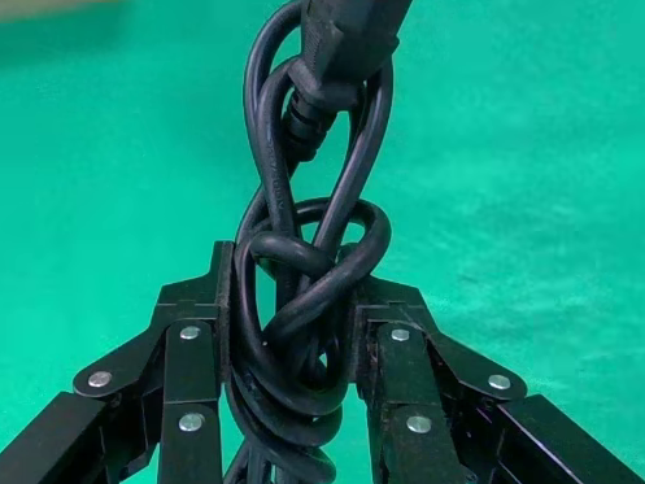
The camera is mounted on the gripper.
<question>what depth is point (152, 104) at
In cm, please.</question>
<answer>28.1 cm</answer>
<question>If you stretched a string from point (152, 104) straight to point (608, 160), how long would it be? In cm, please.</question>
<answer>21.7 cm</answer>
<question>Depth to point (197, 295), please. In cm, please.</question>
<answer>13.7 cm</answer>
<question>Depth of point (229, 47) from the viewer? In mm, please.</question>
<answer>275 mm</answer>
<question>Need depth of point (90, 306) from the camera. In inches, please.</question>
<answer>11.7 in</answer>
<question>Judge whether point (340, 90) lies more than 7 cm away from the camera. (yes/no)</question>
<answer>yes</answer>
